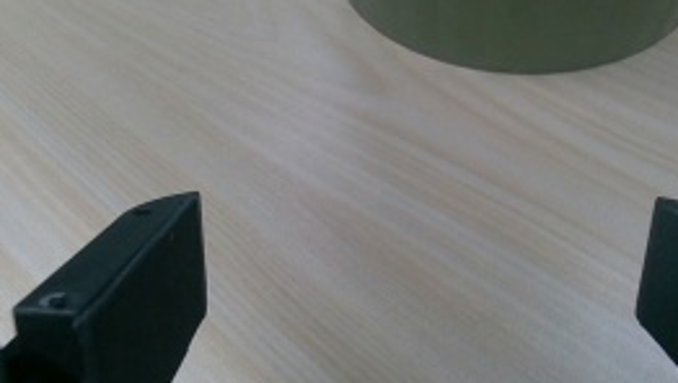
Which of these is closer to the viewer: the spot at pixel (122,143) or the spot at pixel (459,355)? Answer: The spot at pixel (459,355)
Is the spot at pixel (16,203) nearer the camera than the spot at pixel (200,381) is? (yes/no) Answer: No
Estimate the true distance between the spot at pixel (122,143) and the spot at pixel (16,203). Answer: About 41 millimeters
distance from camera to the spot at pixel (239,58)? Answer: About 234 millimeters
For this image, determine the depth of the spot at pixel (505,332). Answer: About 158 millimeters
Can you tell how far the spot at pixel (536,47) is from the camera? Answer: About 200 millimeters
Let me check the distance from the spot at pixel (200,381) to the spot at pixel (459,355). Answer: About 72 millimeters
